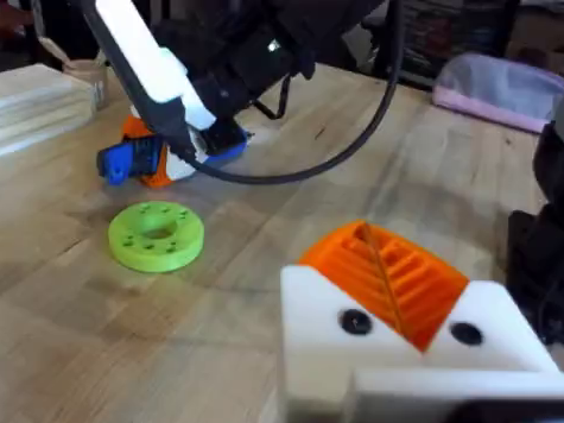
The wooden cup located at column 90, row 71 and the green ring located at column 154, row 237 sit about 327 millimetres from each other.
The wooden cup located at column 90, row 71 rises 60 millimetres from the work surface.
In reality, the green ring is 85 millimetres wide.
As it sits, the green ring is 21 millimetres tall.
